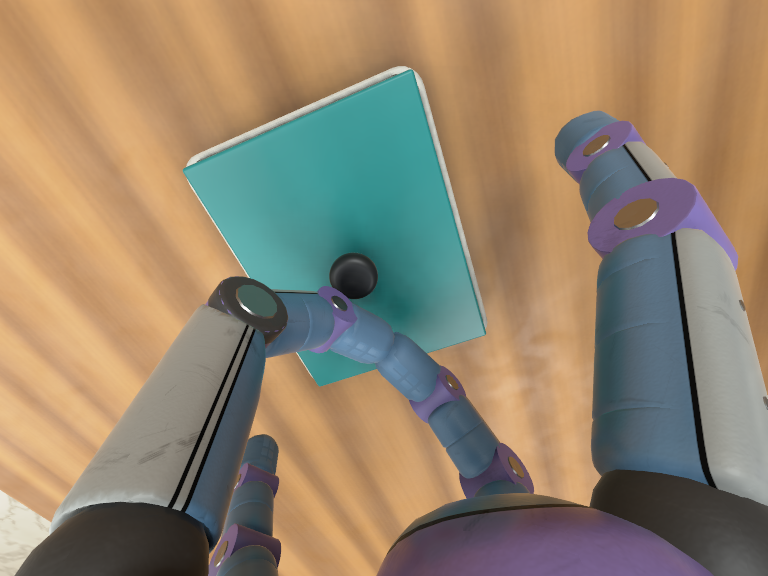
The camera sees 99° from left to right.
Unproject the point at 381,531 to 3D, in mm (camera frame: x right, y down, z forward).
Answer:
(-2, 243, 329)

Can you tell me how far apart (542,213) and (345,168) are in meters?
0.113

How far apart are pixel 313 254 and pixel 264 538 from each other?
4.99 inches

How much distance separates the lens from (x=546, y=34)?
14.6cm

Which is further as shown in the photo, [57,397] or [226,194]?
[57,397]

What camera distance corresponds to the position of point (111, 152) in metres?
0.162

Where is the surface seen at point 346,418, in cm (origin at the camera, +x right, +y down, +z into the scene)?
(-2.9, 10.0, 25.3)

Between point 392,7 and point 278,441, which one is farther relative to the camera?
point 278,441

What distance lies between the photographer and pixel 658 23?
145mm

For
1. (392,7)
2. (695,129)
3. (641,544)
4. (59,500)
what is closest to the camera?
(641,544)

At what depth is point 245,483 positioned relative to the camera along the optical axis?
16.8cm

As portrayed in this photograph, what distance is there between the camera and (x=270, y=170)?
140 millimetres

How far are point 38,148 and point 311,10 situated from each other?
148mm

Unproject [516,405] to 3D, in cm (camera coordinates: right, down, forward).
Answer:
(10.2, 9.0, 25.2)

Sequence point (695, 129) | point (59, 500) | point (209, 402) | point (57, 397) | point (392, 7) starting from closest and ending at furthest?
point (209, 402)
point (392, 7)
point (695, 129)
point (57, 397)
point (59, 500)

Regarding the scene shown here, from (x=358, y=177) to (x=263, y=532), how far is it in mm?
162

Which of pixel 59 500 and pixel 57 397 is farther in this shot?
pixel 59 500

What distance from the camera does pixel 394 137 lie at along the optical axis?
13.6cm

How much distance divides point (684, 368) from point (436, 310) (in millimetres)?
126

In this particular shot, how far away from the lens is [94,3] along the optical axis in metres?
0.136

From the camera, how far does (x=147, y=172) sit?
6.57 inches

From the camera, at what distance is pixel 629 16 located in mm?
144

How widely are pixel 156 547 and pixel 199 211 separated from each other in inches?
6.59
